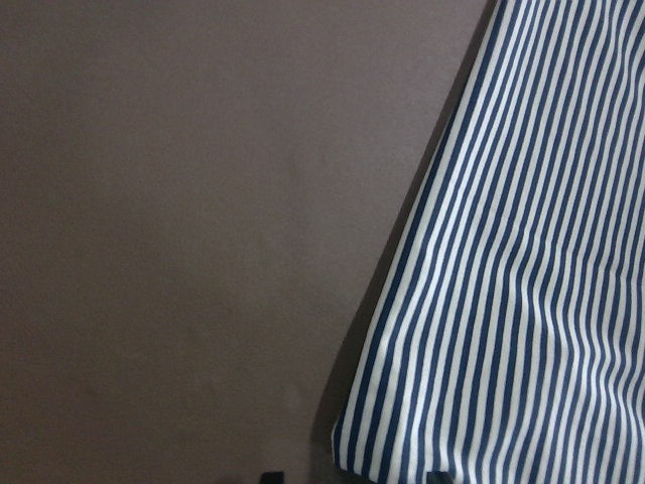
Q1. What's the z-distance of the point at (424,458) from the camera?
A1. around 175 mm

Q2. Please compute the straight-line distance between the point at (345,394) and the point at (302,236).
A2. around 61 mm

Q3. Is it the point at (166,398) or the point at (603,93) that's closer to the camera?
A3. the point at (166,398)

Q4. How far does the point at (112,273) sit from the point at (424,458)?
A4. around 130 mm

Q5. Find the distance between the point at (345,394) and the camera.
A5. around 176 mm

